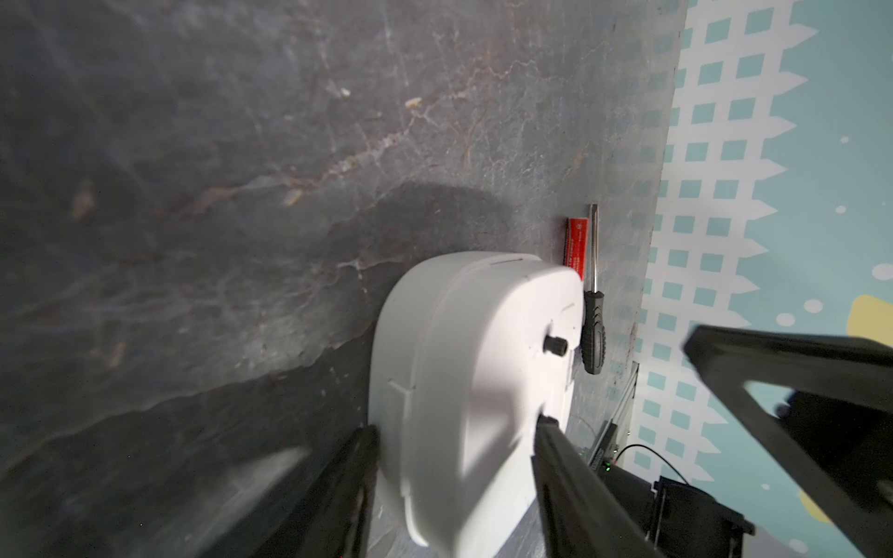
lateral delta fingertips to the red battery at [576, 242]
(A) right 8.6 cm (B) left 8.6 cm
A
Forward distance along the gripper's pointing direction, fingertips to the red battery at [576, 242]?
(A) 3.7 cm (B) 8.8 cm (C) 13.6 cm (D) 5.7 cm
C
